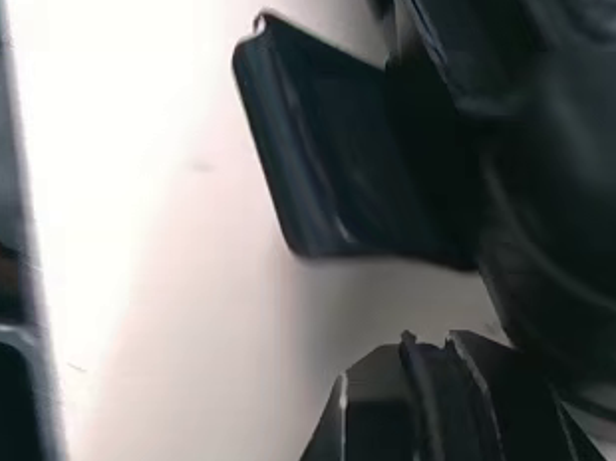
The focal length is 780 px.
the point at (148, 406) / the point at (551, 380) distance (centimetres): 6.8
the latch at pixel (334, 163) / the point at (571, 382) distance (centimetres): 3.3
the point at (460, 44) / the point at (275, 146) distance (centimetres): 2.2
the point at (533, 410) / the point at (255, 303) distance (centimetres): 6.2
the latch at pixel (334, 163) depth (from camera) (centimetres): 8.4
